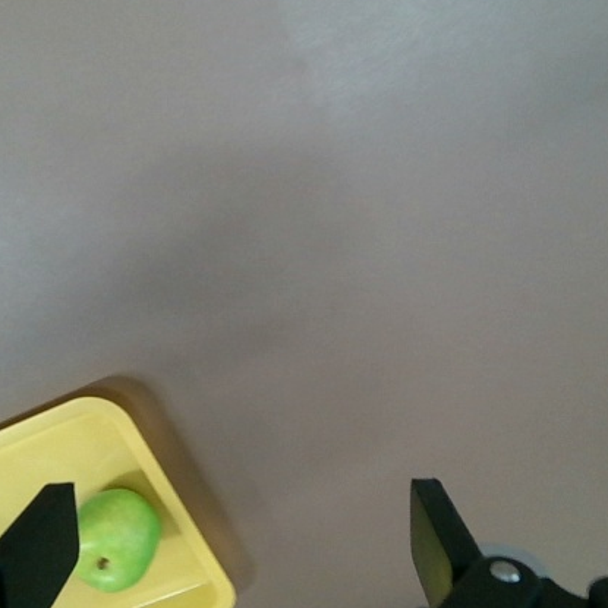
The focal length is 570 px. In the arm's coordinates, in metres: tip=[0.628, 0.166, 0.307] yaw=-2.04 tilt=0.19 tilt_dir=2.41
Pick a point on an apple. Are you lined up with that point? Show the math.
Apple: at (115, 541)
Going straight down, the gripper lands at: (282, 247)
Error right in the picture ≈ -0.139 m
Error up in the picture ≈ -0.234 m
Picture right, in the arm's axes = (cos(yaw), sin(yaw)) = (cos(-2.04), sin(-2.04)) = (-0.452, -0.892)
Picture up, in the arm's axes = (-sin(yaw), cos(yaw)) = (0.892, -0.452)
Move = error right · picture right + error up · picture up = -0.139 · (-0.452, -0.892) + (-0.234) · (0.892, -0.452) = (-0.146, 0.230) m
Goal = tip + move = (0.628, 0.166) + (-0.146, 0.230) = (0.482, 0.396) m
Length of the move = √((-0.146)² + 0.230²) = 0.272 m
Lined up (within 0.02 m)? 0.272 ≥ 0.02, so no
